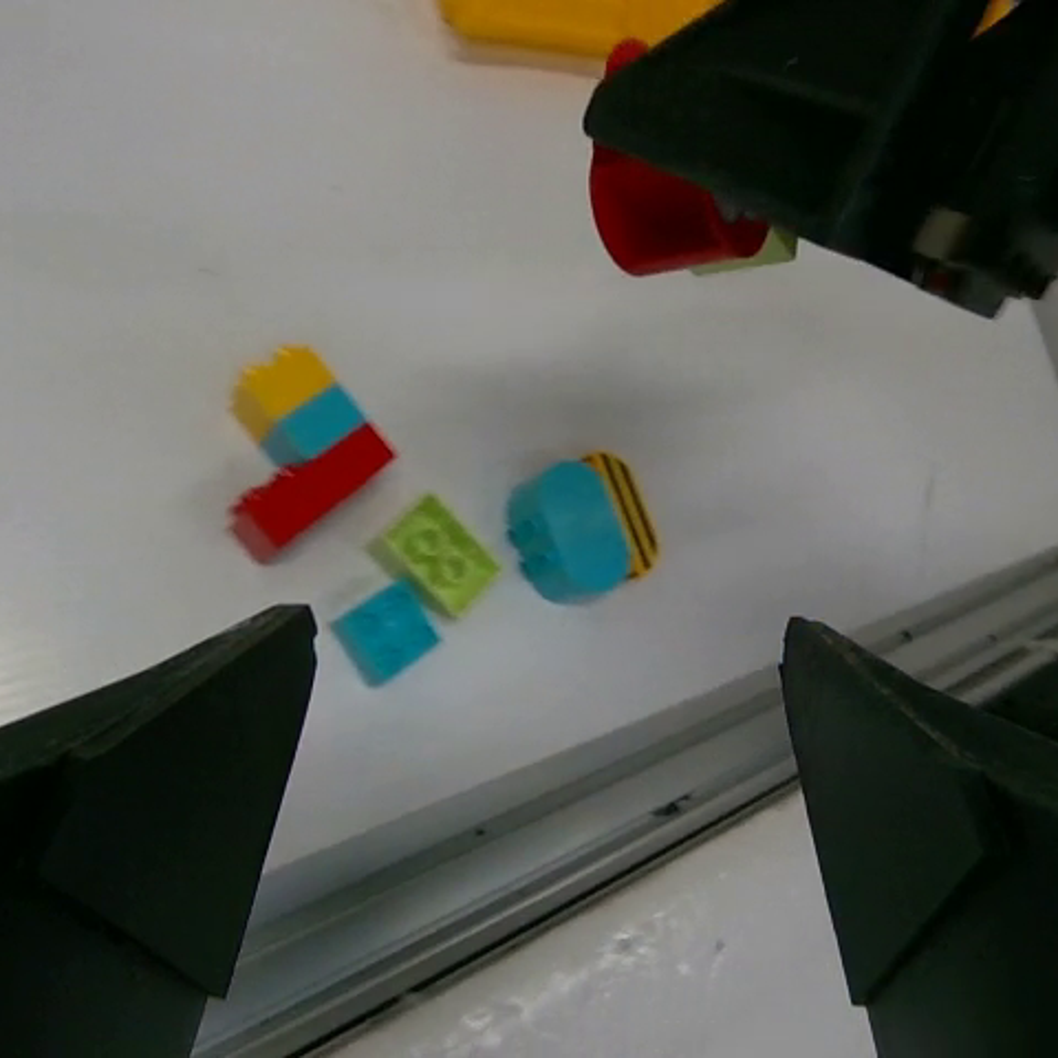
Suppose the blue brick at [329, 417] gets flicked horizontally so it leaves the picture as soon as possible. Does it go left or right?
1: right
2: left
2
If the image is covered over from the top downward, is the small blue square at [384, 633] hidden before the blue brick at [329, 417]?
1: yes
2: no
2
